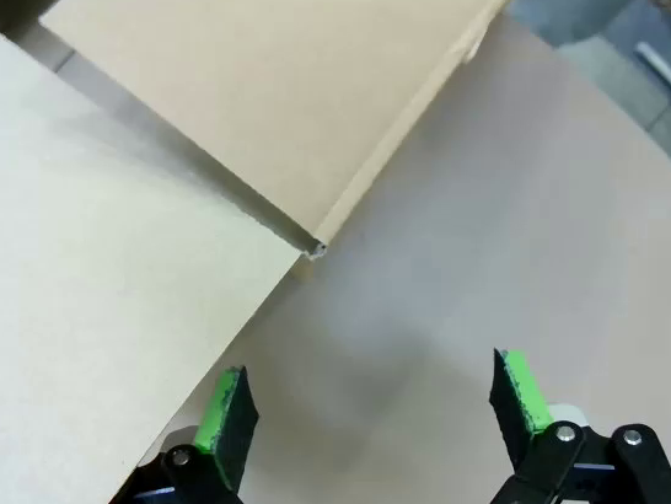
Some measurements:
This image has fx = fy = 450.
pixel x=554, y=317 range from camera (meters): 0.266
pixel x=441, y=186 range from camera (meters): 0.272
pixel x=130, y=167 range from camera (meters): 0.146
